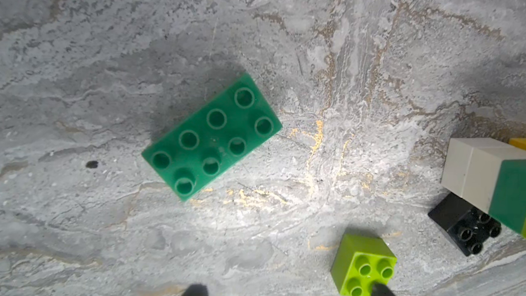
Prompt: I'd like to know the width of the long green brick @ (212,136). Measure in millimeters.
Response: Maybe 31 mm.

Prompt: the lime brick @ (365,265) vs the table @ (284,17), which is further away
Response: The lime brick is further.

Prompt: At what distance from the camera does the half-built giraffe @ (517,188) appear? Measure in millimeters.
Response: I'd say 143 mm.

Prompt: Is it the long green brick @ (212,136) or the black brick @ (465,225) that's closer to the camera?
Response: The long green brick is closest.

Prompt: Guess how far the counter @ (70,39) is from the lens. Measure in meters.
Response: 0.130 m, roughly.

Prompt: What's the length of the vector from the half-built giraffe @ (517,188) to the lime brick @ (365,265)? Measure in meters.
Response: About 0.091 m apart.

